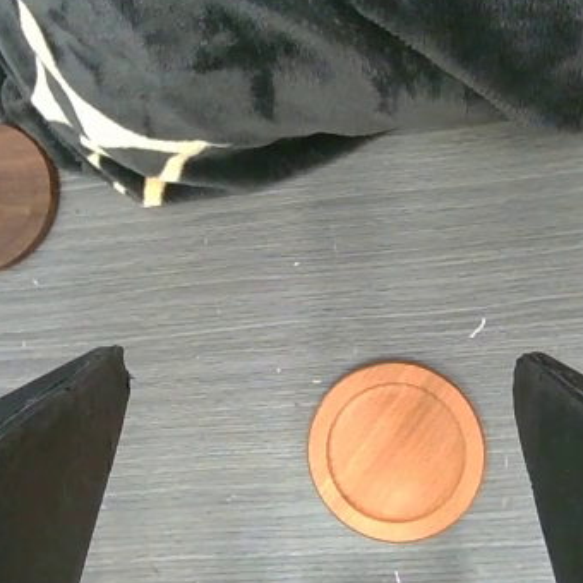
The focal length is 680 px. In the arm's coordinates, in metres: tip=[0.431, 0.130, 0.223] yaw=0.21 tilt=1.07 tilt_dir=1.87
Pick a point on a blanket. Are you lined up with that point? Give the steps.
Blanket: at (201, 30)
Going straight down, the gripper lands at: (385, 392)
Error right in the image ≈ -0.055 m
Error up in the image ≈ 0.127 m
Image right, in the arm's axes = (cos(yaw), sin(yaw)) = (cos(0.21), sin(0.21)) = (0.978, 0.208)
Image up, in the arm's axes = (-sin(yaw), cos(yaw)) = (-0.208, 0.978)
Move = error right * image right + error up * image up = -0.055 * (0.978, 0.208) + 0.127 * (-0.208, 0.978) = (-0.080, 0.113) m
New position = tip + move = (0.431, 0.130) + (-0.080, 0.113) = (0.351, 0.243) m
Distance to move = sqrt((-0.080)^2 + 0.113^2) = 0.138 m
Lined up (within 0.02 m)? 0.138 >= 0.02, so no
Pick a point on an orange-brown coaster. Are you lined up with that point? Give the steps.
Orange-brown coaster: at (395, 432)
Going straight down, the gripper lands at: (385, 392)
Error right in the image ≈ 0.004 m
Error up in the image ≈ -0.020 m
Image right, in the arm's axes = (cos(yaw), sin(yaw)) = (cos(0.21), sin(0.21)) = (0.978, 0.208)
Image up, in the arm's axes = (-sin(yaw), cos(yaw)) = (-0.208, 0.978)
Move = error right * image right + error up * image up = 0.004 * (0.978, 0.208) + (-0.020) * (-0.208, 0.978) = (0.008, -0.019) m
New position = tip + move = (0.431, 0.130) + (0.008, -0.019) = (0.439, 0.111) m
Distance to move = sqrt(0.008^2 + (-0.019)^2) = 0.021 m
Lined up (within 0.02 m)? 0.021 >= 0.02, so no
